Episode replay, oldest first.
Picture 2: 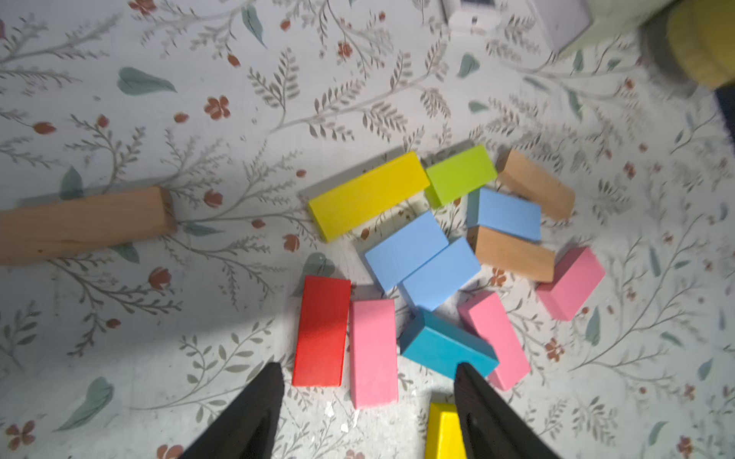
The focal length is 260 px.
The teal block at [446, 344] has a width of 3.2 cm.
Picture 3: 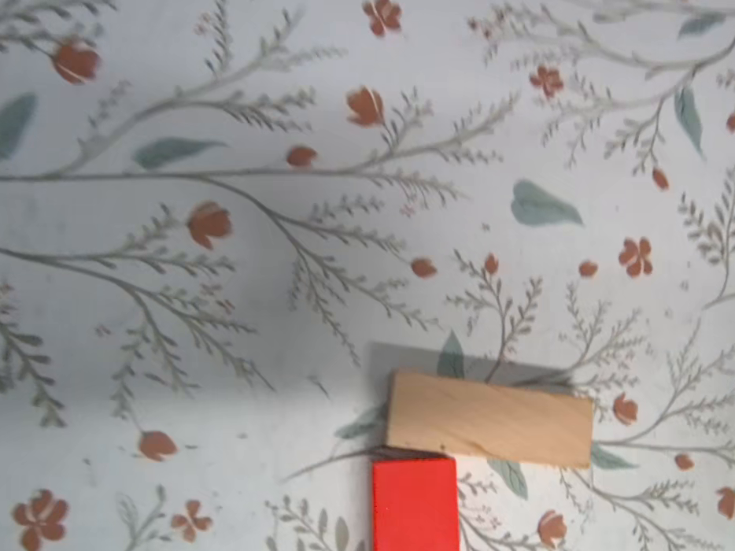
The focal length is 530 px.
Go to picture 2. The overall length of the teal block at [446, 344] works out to 6.4 cm.
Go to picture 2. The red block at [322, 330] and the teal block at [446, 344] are 8.0 cm apart.
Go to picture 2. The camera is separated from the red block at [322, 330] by 15.8 cm.
